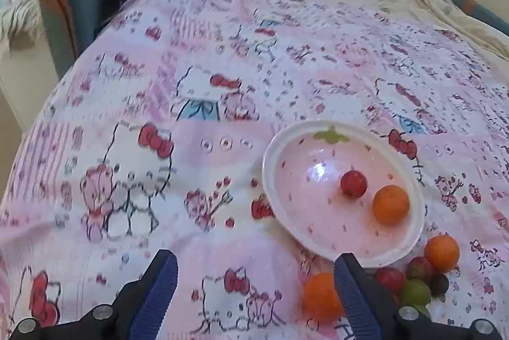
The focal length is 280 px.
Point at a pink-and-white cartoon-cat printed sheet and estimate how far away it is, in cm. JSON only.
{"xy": [142, 153], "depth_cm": 27.6}
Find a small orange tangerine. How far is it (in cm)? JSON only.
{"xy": [320, 302], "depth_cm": 20.9}
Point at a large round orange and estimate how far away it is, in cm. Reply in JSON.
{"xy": [442, 252], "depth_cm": 24.3}
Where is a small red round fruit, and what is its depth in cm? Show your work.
Position in the image: (353, 184)
Edge pixels: (353, 170), (353, 198)
Span in pixels = 198 − 170 = 28 px
Actual span ≈ 3.1 cm
Depth = focal length × actual span ÷ span in pixels = 280 × 3.1 ÷ 28 = 31.0 cm
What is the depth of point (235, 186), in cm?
29.2
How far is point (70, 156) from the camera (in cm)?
26.0
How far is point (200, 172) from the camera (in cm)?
29.6
